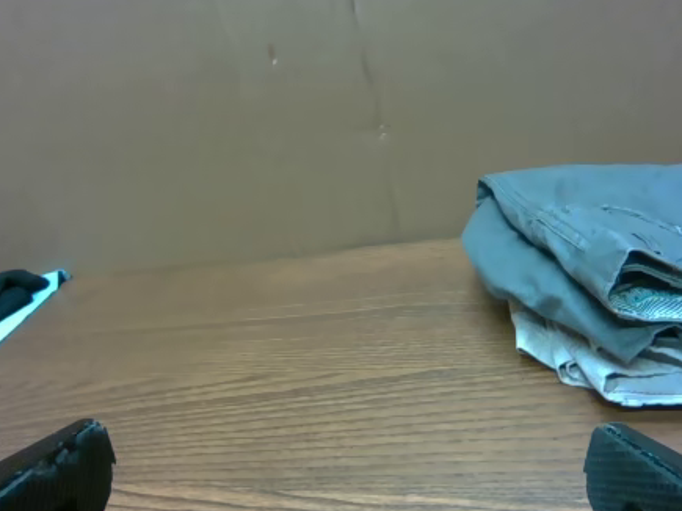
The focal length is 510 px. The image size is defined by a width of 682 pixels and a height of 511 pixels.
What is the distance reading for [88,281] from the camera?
0.77 metres

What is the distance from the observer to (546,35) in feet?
1.70

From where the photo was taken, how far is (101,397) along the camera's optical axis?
47.5cm

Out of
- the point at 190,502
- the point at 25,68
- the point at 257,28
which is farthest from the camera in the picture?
the point at 25,68

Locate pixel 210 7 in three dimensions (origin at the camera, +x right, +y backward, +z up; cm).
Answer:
(-14.3, -56.2, 27.3)

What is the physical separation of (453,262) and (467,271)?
3.3 centimetres

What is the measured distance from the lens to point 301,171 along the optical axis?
0.63 m

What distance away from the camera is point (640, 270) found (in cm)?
28.2

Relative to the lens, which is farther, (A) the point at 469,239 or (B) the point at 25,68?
(B) the point at 25,68

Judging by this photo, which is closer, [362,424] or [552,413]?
[552,413]

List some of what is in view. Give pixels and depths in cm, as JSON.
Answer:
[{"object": "brown cardboard wall", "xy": [243, 110], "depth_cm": 61.1}]

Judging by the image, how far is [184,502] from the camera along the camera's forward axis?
1.110ft

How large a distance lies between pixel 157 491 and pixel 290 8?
47.9cm

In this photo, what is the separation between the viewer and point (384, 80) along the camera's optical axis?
56.8 centimetres

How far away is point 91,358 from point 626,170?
0.57 metres

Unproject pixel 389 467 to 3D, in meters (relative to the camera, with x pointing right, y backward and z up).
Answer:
(0.032, -0.327, -0.138)

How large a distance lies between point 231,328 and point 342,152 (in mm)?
244

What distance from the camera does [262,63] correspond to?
58.2 centimetres
